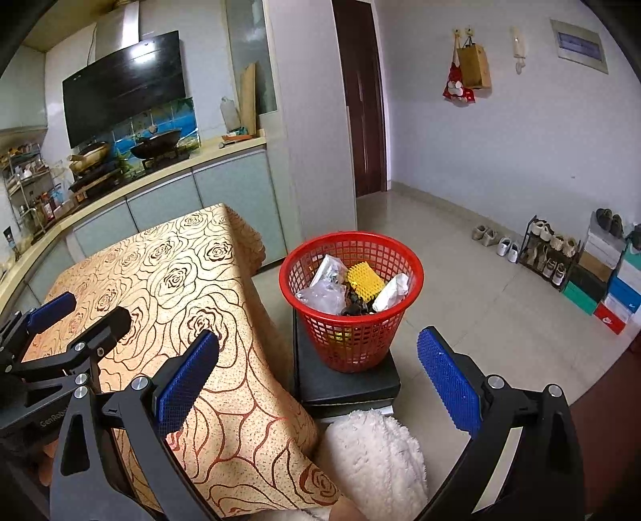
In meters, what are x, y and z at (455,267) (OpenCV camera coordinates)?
(0.813, 0.022, 1.311)

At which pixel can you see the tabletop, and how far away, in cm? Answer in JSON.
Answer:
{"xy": [160, 264], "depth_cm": 41.3}

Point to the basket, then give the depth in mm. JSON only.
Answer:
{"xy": [356, 341], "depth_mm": 315}

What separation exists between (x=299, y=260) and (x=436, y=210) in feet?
6.236

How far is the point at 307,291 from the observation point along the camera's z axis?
0.353 meters

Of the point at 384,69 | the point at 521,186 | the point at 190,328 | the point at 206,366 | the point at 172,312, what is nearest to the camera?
the point at 206,366

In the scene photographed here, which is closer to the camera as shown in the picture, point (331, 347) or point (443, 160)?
point (331, 347)

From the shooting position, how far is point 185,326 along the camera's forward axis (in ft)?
0.906

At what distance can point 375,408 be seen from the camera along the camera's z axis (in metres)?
0.415

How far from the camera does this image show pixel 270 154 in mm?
1110

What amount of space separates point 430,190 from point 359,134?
0.814 m

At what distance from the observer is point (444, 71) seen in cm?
125.6

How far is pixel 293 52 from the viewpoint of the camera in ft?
2.316

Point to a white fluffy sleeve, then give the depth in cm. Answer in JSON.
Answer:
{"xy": [372, 453], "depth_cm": 22.8}

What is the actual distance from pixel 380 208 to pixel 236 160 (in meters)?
1.354

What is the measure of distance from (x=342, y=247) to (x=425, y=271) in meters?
1.052

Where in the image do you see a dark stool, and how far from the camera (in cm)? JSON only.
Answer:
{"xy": [348, 386], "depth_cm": 38.0}

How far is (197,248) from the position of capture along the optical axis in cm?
44.2

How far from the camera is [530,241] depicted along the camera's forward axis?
45.09 inches

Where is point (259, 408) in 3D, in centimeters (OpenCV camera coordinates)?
(-5.3, 13.0, 19.0)

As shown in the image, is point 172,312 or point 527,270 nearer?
point 172,312
